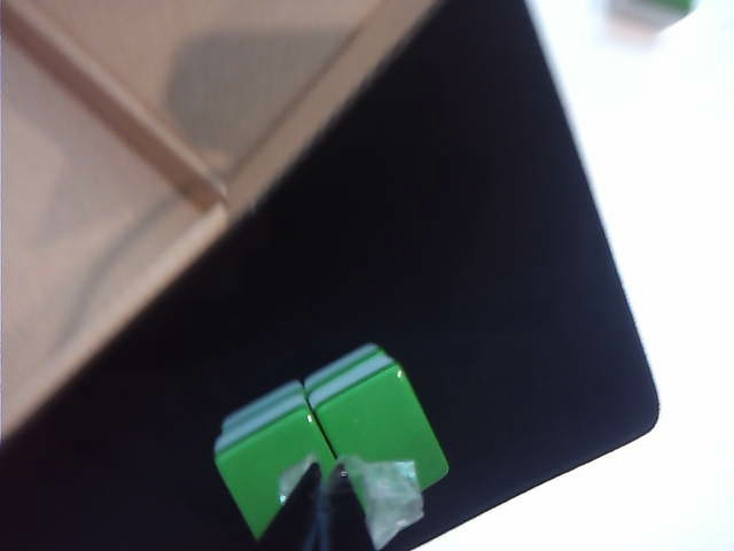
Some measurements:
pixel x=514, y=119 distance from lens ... 24.0 centimeters
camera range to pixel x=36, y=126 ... 18.7 centimeters
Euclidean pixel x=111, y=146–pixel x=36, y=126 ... 2.5 centimeters
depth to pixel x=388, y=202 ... 22.3 centimeters
